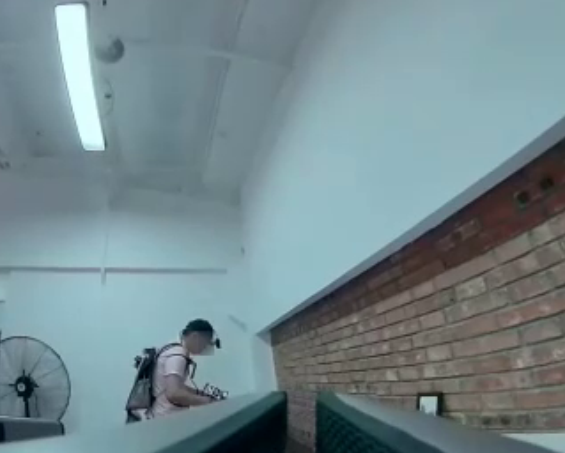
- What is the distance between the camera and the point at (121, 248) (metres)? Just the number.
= 2.543
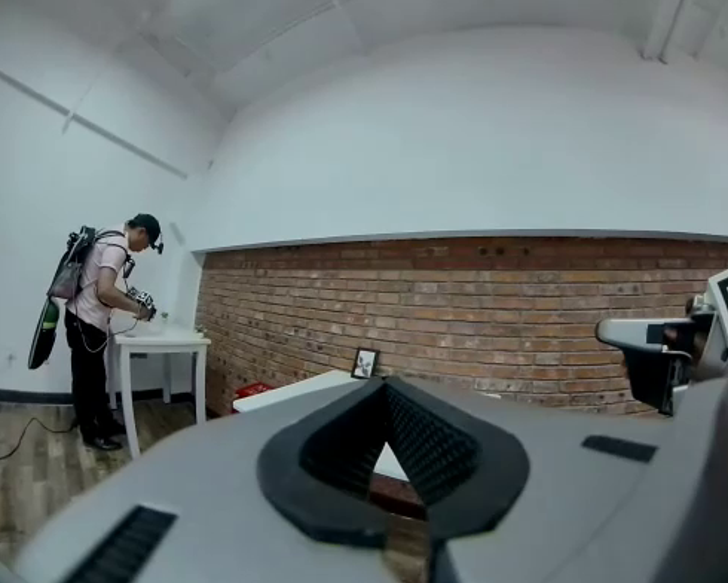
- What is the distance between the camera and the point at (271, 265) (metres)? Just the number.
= 1.487
